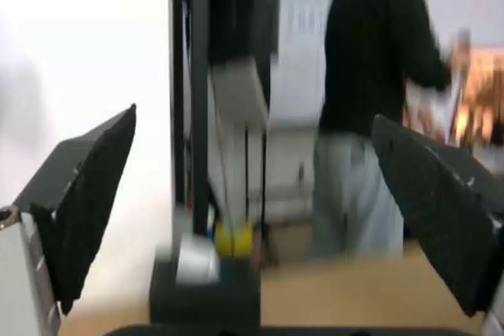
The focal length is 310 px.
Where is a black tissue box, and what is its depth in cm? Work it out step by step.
Position in the image: (228, 301)
Opposite edges: (150, 289), (259, 293)
Size in pixels = √((259 - 150)² + (293 - 289)²) = 109 px
Real size ≈ 19.5 cm
Depth = focal length × real size / size in pixels = 310 × 19.5 / 109 = 55.5 cm
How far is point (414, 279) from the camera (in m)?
0.768
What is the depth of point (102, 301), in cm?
63.3
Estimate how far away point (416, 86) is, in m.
1.079
